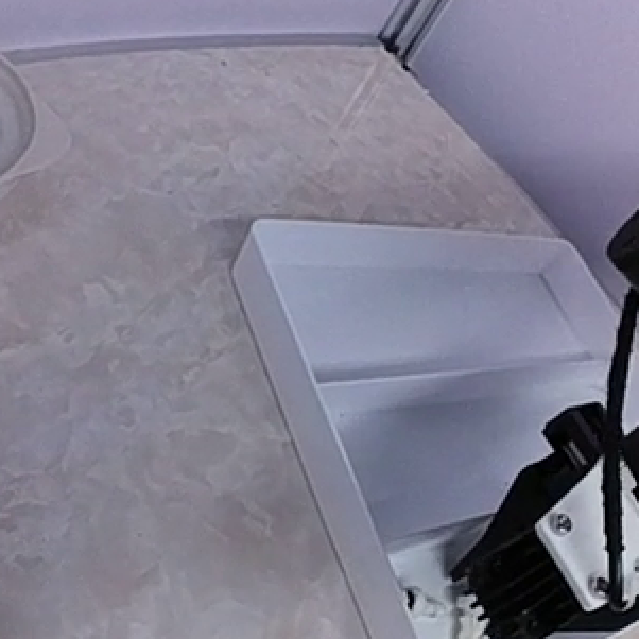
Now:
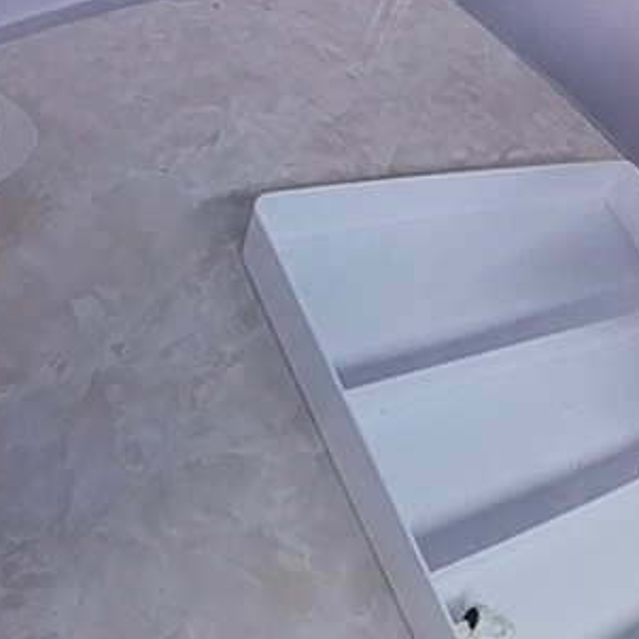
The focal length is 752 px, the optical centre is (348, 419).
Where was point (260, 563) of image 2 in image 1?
[228, 523]
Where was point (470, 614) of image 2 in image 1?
[408, 594]
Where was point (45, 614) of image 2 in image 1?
[35, 540]
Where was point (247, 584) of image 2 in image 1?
[215, 540]
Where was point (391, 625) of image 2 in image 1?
[338, 592]
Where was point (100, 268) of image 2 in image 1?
[110, 262]
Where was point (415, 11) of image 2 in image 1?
[391, 95]
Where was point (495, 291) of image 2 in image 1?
[442, 335]
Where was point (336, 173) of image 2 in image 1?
[315, 218]
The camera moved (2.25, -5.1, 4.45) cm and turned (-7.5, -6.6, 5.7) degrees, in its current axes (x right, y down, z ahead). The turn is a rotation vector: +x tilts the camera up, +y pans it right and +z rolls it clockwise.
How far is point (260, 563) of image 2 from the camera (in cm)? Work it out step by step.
In image 1: (228, 523)
Lens distortion: small
Without the rotation = (228, 523) rotated by (7.5, 6.6, -5.7) degrees = (322, 430)
Disparity in y = 430 - 563 = -133 px
Pixels from centre = 430 - 419 = 11 px
Depth = (focal length * move down - pixels from centre * move ahead) / disparity = (752 * (-5.1) - 11 * 4.45) / (-133) = (-3835.2 - 48.95) / (-133) = -3884.15 / (-133) = 29.2 cm
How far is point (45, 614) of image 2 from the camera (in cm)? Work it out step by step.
In image 1: (35, 540)
Lens distortion: too large to triangulate
Depth by eye: about 25.6 cm
